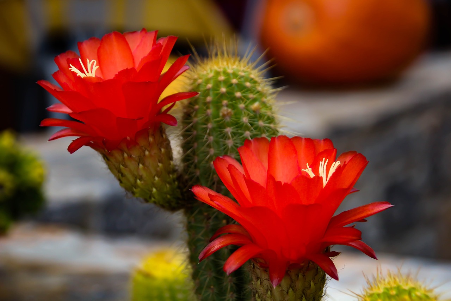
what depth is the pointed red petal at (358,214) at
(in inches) Roughly 10.3 in
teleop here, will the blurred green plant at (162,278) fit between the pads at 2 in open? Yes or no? Yes
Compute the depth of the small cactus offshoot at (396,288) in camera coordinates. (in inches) Roughly 12.5 in
